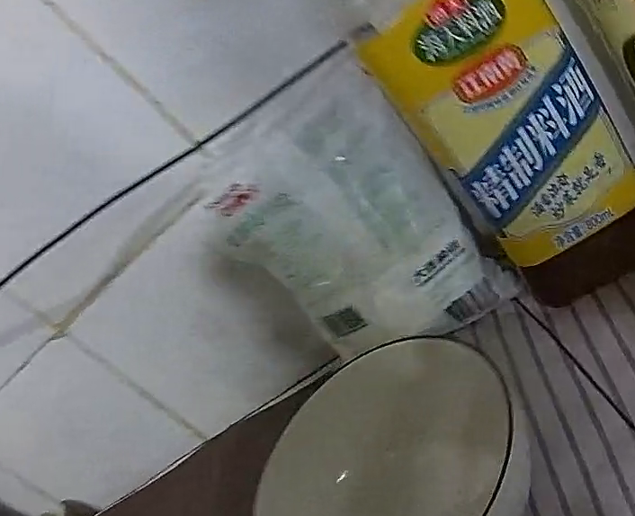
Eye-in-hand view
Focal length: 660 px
> Checking: how far is pixel (353, 31) from my camera right now, in metres?
0.255 m
> Report the point-to-point distance between the white bag at (323, 224) and pixel (353, 31). Use metres.
0.101 m
> Looking at this photo, what's the depth of the white bag at (323, 224), in metres?
0.324 m
> How far away does pixel (633, 378) sit from the point where this was shot, in metres?
0.251 m
> Find the distance between pixel (261, 223) and the camera. Use metres.
0.329 m
> Along the camera's optical axis, how much farther is pixel (47, 350) than pixel (494, 324), in metres?
0.074 m
> Compute the depth of pixel (67, 251) in camera coordinates. Use metres.
0.367 m
> Is pixel (227, 391) nearer than 0.9 m to the camera or not? Return a boolean.
true
